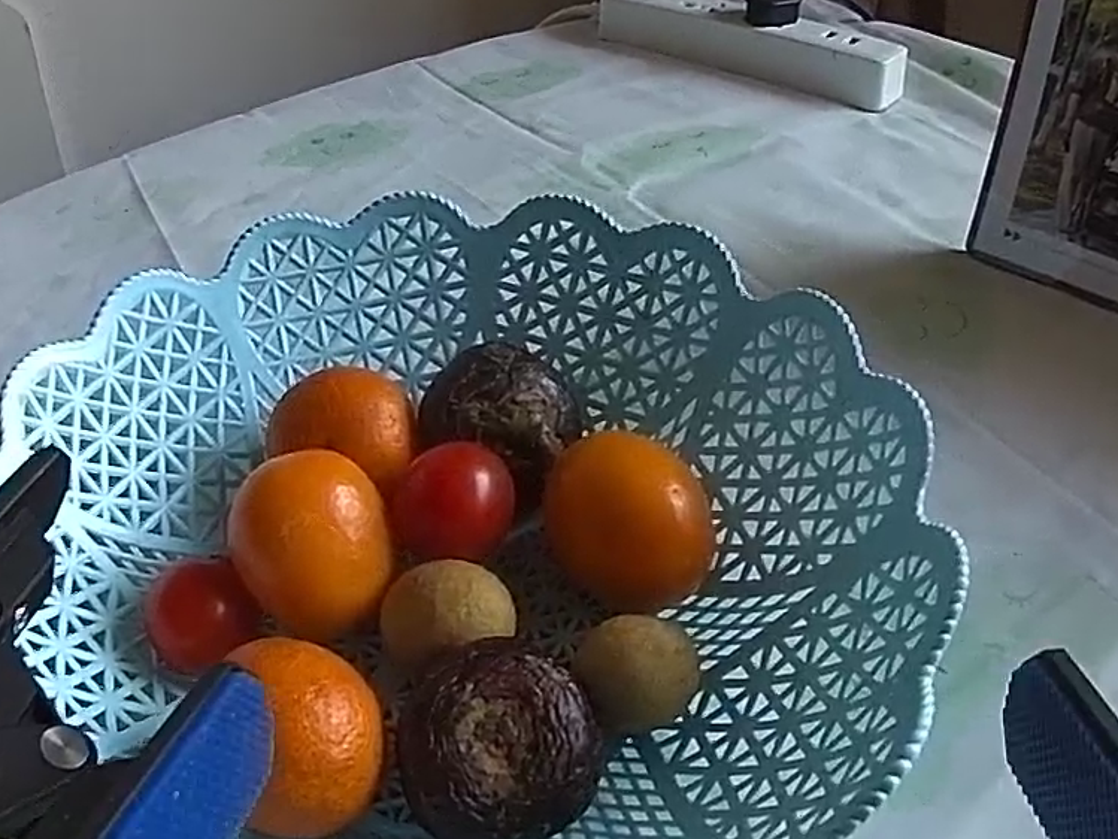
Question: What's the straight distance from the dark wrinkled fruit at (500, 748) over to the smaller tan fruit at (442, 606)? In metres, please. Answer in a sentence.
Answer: The straight-line distance between the dark wrinkled fruit at (500, 748) and the smaller tan fruit at (442, 606) is 0.034 metres.

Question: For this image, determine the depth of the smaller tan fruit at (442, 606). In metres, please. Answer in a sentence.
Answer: From the viewpoint of this photo, the smaller tan fruit at (442, 606) is 0.181 metres away.

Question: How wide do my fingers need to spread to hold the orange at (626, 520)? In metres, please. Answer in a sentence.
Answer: To fit around the orange at (626, 520), the fingers should spread 0.042 metres.

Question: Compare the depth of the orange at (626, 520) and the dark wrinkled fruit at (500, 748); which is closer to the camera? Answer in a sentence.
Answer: In this photo, of the orange at (626, 520) and the dark wrinkled fruit at (500, 748), the one closer to the camera is the dark wrinkled fruit.

